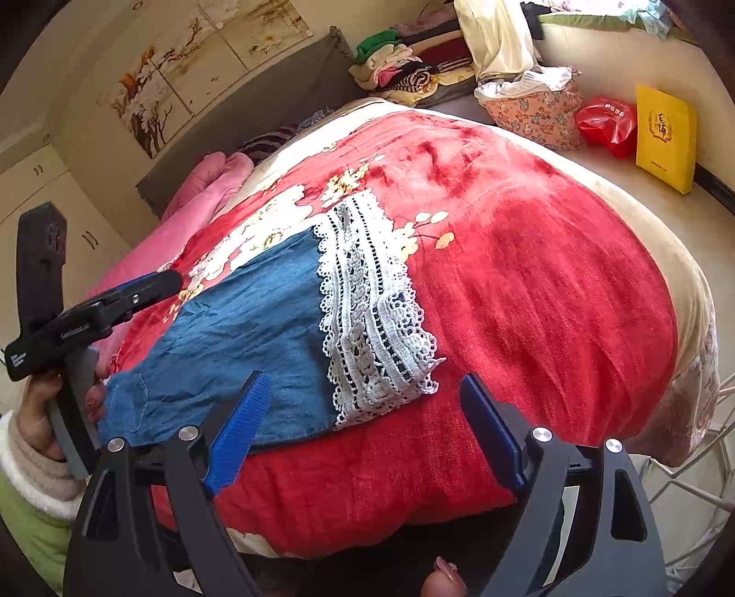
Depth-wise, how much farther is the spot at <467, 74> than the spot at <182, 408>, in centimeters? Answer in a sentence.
The additional distance from the camera to the spot at <467, 74>, beyond the spot at <182, 408>, is 91.9 centimeters.
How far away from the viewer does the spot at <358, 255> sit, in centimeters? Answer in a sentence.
Looking through the camera, the spot at <358, 255> is about 21.3 centimeters away.
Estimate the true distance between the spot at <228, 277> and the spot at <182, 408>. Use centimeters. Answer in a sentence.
The straight-line distance between the spot at <228, 277> and the spot at <182, 408> is 16.6 centimeters.
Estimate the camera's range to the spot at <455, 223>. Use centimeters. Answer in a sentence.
From where the picture was taken, the spot at <455, 223> is about 20.6 centimeters away.
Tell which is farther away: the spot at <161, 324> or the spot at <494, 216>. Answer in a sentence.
From the camera's viewpoint, the farther of the spot at <161, 324> and the spot at <494, 216> is the spot at <161, 324>.
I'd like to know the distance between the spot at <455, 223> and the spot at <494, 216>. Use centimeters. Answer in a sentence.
The straight-line distance between the spot at <455, 223> and the spot at <494, 216> is 3.1 centimeters.
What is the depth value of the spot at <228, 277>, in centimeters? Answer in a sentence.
The range from the camera to the spot at <228, 277> is 31.5 centimeters.
